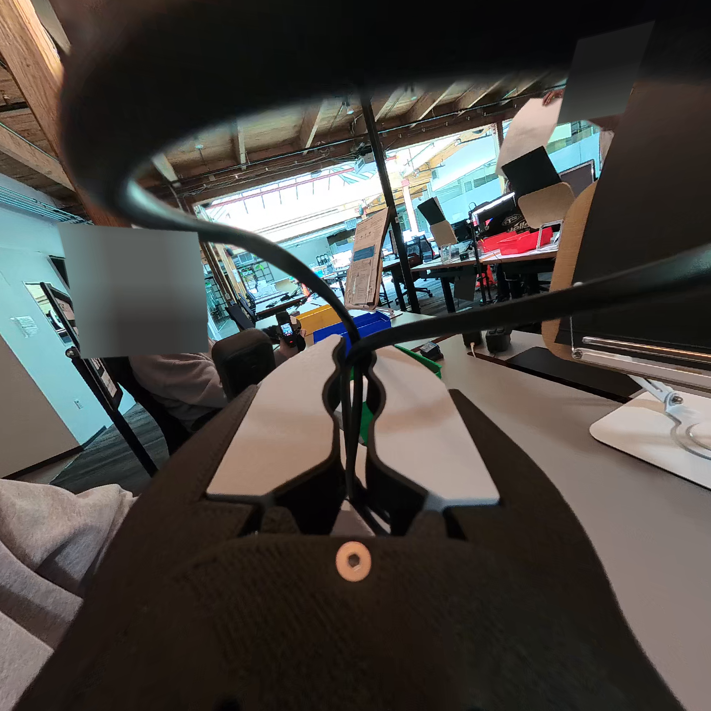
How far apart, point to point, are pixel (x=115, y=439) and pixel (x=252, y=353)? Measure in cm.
about 424.1 cm
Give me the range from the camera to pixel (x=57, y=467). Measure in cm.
about 318.6 cm
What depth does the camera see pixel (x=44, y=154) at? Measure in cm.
about 379.0 cm
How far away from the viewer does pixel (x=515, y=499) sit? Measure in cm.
about 6.5 cm
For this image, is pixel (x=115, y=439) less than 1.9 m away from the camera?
no
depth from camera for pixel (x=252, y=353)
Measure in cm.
about 23.0 cm
